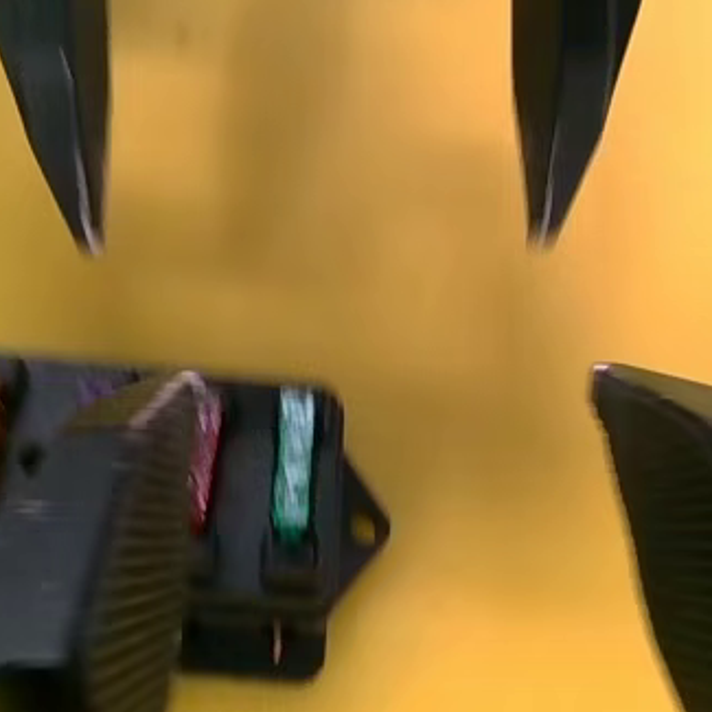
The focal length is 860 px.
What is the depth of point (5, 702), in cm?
5.7
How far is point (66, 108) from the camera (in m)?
0.13
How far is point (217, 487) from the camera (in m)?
0.14
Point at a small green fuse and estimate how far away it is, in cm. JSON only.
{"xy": [294, 402], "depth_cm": 13.9}
